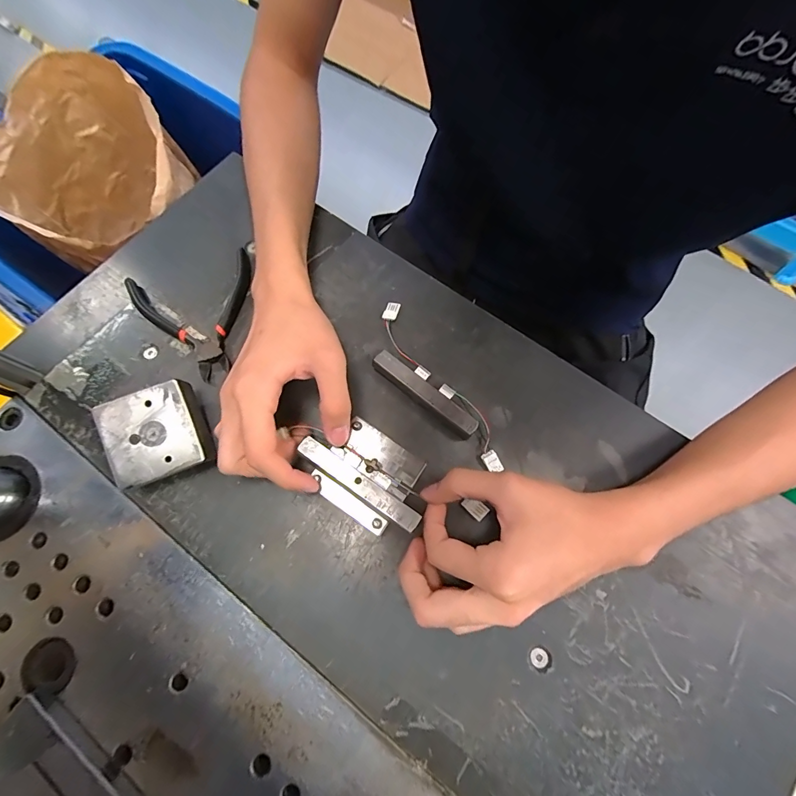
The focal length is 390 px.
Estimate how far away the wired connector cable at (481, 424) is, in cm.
30.7
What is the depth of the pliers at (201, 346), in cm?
33.4
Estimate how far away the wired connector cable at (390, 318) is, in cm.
32.9
